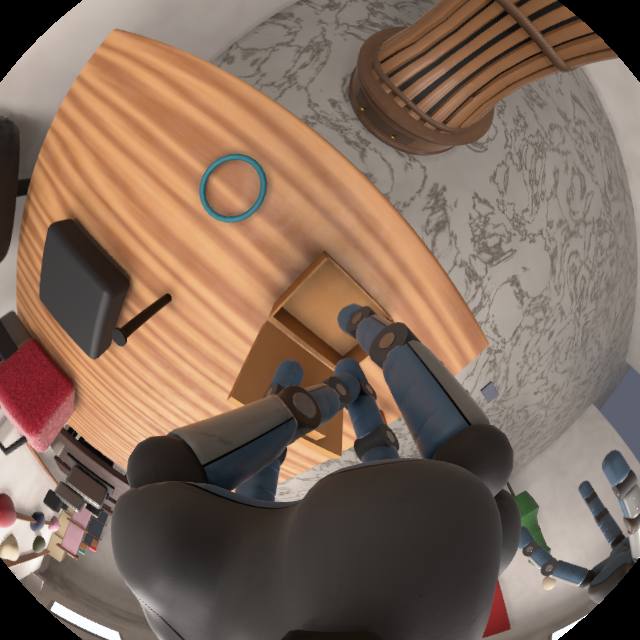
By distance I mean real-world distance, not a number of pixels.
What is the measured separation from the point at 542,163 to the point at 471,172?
0.664 meters

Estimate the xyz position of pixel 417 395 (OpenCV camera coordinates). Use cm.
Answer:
(3.0, 2.3, 6.7)

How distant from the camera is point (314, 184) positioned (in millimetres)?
314

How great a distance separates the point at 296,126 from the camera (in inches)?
10.67

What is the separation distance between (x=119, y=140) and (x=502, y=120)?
1.661m

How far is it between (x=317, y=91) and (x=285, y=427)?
124.9cm

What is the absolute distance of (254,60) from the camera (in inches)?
24.53

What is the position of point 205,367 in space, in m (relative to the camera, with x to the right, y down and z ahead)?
(-0.238, 0.099, 0.453)

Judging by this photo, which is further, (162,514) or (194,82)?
(194,82)

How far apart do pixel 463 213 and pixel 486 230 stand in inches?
7.25

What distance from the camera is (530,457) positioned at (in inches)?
98.09

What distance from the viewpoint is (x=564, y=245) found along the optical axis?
1020 millimetres

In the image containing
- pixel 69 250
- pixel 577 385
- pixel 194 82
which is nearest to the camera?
pixel 194 82

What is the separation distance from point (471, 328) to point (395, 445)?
40.4 cm

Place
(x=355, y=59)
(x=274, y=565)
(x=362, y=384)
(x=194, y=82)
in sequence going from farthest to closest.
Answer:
(x=355, y=59), (x=194, y=82), (x=362, y=384), (x=274, y=565)

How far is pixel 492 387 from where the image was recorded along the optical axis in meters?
1.521

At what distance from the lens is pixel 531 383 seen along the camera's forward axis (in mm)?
1583

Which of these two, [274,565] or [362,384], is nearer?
[274,565]

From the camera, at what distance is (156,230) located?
0.328m

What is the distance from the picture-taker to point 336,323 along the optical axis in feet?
1.332

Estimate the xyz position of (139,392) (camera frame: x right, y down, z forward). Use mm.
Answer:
(-480, 193, 493)

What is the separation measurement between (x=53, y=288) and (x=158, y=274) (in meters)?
0.281

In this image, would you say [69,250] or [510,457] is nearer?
[510,457]
